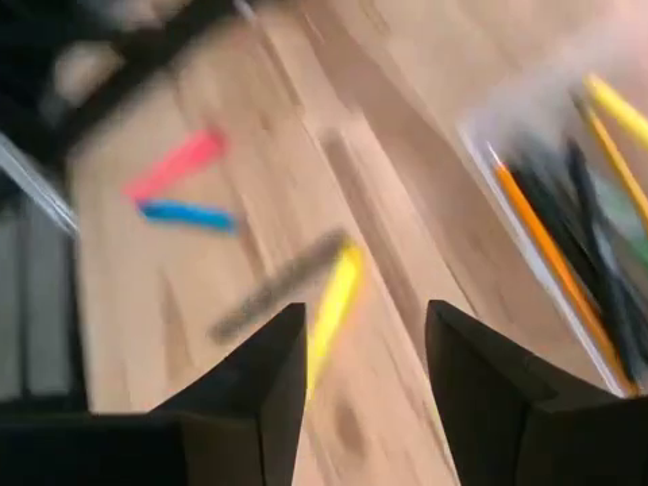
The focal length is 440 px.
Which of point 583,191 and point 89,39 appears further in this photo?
point 89,39

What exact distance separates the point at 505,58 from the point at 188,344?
13.44 inches

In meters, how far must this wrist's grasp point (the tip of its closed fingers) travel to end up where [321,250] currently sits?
0.234

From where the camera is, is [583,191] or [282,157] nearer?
[583,191]

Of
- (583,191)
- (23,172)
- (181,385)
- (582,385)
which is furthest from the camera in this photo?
(23,172)

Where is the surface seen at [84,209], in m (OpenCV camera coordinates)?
(-0.290, -0.040, 0.524)

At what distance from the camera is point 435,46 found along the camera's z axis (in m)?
0.345

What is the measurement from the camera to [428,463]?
26.3 cm

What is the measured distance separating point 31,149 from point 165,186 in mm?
215

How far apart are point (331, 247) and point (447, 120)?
12.8 cm

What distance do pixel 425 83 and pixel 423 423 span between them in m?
0.247

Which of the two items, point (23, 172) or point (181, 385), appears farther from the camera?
point (23, 172)

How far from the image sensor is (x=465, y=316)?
9.3 centimetres

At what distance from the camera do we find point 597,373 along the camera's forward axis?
0.235 meters

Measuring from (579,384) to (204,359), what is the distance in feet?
1.129

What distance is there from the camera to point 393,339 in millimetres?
295

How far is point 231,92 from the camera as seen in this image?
17.74 inches

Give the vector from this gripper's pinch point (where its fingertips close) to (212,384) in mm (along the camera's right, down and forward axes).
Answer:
(-27, 2, -45)

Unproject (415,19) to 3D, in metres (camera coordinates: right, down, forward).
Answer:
(0.076, -0.186, 0.362)

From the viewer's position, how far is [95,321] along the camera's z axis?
454 millimetres

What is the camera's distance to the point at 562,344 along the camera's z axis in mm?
247

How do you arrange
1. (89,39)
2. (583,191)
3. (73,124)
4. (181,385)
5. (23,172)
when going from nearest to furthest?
(583,191)
(181,385)
(89,39)
(23,172)
(73,124)

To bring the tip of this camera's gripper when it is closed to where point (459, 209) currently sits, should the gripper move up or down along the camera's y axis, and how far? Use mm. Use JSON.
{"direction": "up", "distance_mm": 41}

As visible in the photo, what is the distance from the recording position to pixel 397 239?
1.032 ft

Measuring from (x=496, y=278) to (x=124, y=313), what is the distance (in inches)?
13.76

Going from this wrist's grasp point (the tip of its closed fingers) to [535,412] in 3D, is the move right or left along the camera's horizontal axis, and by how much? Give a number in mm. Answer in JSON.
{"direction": "right", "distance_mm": 18}

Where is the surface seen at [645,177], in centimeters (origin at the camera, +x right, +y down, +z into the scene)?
(18.0, -3.7, 24.2)
